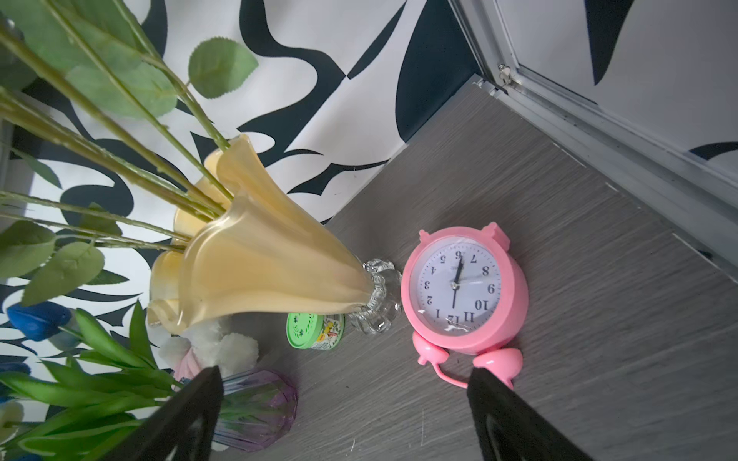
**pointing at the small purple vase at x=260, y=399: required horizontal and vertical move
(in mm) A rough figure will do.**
125 millimeters left / 241 millimeters down

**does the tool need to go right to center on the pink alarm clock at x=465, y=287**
yes

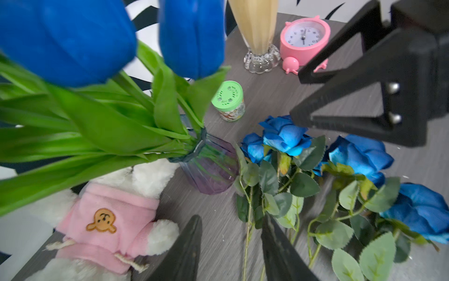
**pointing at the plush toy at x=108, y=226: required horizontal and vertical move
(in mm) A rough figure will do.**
182 millimeters left / 134 millimeters down

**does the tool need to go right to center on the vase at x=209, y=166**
no

